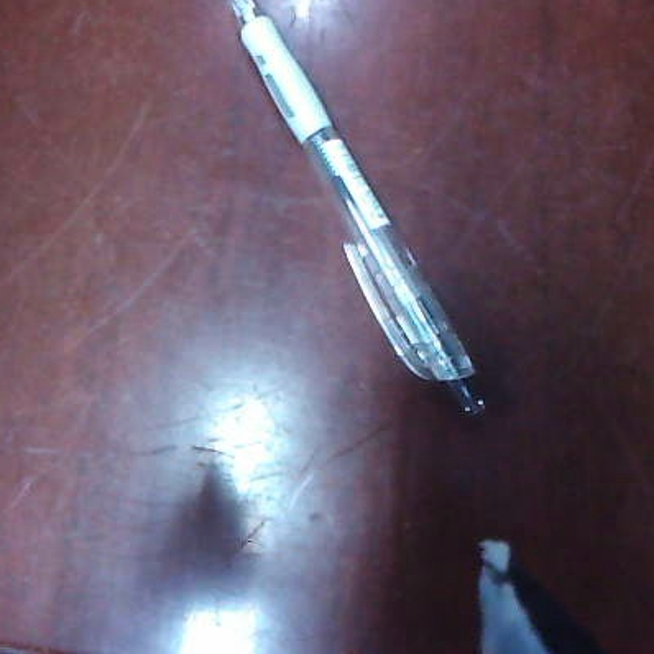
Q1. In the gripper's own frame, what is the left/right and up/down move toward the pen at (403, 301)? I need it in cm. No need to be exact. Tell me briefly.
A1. It's 5 cm right and 3 cm down.

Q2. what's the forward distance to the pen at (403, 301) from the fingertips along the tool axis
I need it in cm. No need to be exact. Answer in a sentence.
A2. Moving straight along its axis, the tool tip reaches the level of the pen after 11 cm.

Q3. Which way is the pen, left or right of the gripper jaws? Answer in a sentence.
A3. To reach the pen, the hand has to go right.

